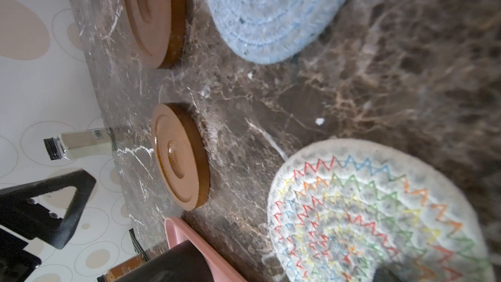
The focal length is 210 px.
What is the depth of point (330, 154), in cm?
9.4
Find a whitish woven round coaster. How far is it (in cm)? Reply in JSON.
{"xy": [364, 209], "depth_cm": 9.0}
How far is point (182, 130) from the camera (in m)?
0.187
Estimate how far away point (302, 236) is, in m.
0.119
